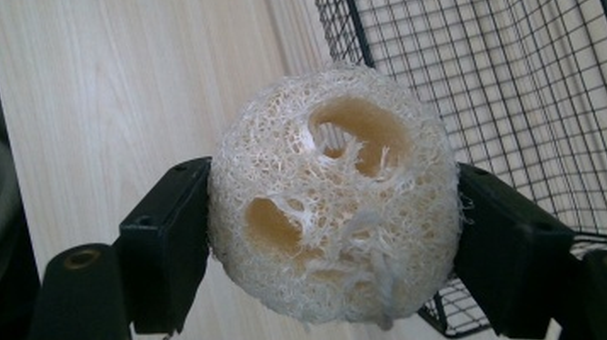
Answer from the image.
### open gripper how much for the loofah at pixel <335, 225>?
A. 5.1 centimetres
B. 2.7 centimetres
A

